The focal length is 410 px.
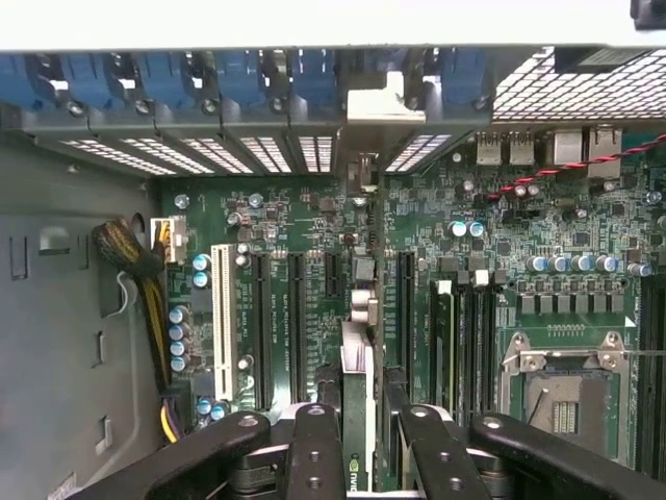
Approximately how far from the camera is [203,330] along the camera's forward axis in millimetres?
231

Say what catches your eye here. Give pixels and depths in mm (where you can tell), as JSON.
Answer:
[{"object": "gpu", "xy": [358, 367], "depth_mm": 138}, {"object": "green motherboard", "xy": [489, 261], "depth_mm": 232}, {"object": "metal-framed processor socket", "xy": [557, 391], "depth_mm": 234}, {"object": "red-and-black twisted wire", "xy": [582, 164]}]

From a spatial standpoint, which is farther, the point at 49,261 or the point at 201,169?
the point at 201,169

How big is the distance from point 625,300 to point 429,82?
0.197m

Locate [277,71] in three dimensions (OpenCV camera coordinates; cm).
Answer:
(-1.6, -5.3, 11.8)

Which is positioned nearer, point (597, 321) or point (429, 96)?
point (429, 96)

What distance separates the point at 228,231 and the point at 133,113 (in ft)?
0.368

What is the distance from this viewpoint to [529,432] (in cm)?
9.5

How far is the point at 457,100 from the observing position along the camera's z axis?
0.386ft

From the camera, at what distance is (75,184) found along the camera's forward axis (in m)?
0.159

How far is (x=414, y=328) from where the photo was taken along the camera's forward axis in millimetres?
232

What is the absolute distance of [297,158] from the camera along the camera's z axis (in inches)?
7.00

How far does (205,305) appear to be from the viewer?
0.741 feet

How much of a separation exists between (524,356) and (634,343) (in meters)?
0.067

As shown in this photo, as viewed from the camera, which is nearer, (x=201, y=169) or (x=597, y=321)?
(x=201, y=169)

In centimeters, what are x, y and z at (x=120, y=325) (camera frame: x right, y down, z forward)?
(-10.1, 3.4, 19.4)

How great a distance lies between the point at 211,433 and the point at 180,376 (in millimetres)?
152

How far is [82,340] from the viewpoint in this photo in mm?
164
